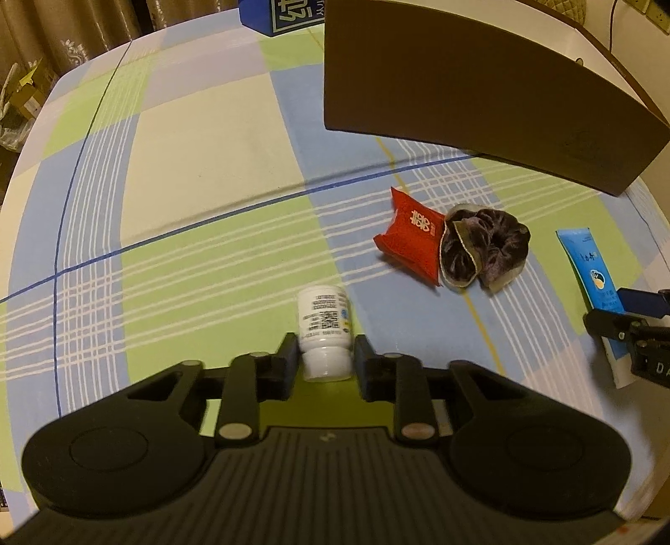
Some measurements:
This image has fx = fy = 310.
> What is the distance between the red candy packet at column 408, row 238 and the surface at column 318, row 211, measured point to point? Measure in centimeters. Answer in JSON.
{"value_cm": 6.8}
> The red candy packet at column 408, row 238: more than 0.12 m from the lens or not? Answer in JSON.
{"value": true}
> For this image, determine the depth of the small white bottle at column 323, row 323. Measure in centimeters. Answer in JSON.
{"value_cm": 14.5}
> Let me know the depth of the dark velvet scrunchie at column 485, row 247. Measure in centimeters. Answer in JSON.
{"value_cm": 16.5}
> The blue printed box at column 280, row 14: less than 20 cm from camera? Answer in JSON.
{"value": false}
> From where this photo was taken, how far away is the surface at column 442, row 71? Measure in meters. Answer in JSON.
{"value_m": 0.175}
